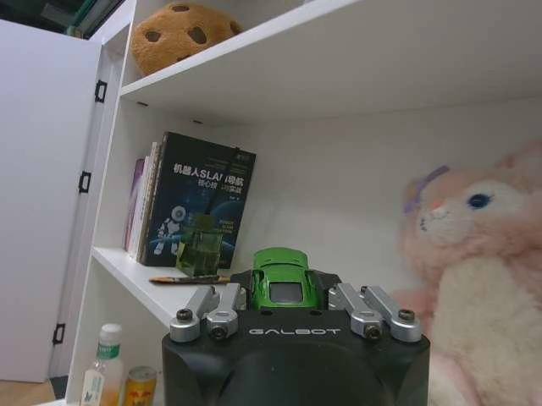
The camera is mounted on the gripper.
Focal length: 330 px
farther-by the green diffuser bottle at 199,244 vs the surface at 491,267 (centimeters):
31.1
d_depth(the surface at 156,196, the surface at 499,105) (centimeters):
24.8
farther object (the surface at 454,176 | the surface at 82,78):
surface at 82,78
